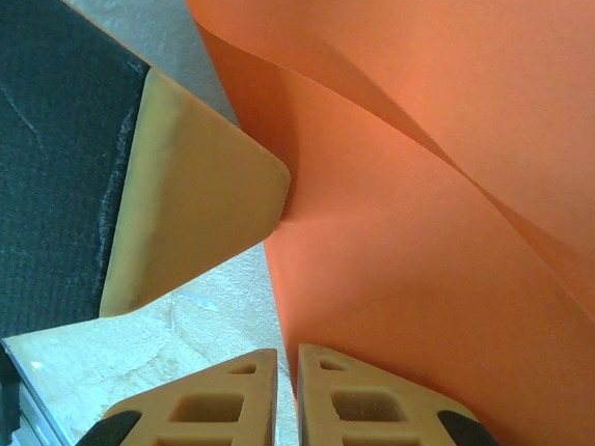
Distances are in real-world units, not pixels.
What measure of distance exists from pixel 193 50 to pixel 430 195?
67 millimetres

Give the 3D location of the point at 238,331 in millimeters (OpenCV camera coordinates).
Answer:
(-16, 29, 108)

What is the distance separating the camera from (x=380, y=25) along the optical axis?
6.9 cm

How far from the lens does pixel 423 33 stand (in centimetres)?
6.5

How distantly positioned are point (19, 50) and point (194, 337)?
0.307 feet

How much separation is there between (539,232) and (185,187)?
2.06 inches

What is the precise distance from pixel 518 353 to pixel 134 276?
0.06 metres

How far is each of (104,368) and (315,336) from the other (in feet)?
0.39

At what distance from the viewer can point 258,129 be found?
0.290ft

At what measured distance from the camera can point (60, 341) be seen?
0.19 metres

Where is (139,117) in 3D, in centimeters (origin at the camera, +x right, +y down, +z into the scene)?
(-2.0, -1.3, 5.1)

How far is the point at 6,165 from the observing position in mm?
47

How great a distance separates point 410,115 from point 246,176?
30 millimetres

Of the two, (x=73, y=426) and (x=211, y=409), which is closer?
(x=211, y=409)

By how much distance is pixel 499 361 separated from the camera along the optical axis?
0.07m

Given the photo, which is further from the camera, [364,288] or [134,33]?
[134,33]

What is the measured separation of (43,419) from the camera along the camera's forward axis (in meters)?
0.24

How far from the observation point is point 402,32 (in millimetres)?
67

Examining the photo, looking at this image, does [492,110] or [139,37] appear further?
[139,37]

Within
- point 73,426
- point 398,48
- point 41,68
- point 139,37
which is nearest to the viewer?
point 41,68

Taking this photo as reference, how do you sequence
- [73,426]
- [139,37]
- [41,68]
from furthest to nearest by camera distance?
[73,426], [139,37], [41,68]

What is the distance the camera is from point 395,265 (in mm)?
75

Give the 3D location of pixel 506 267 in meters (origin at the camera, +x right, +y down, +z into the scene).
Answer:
(0.032, 0.007, 0.064)
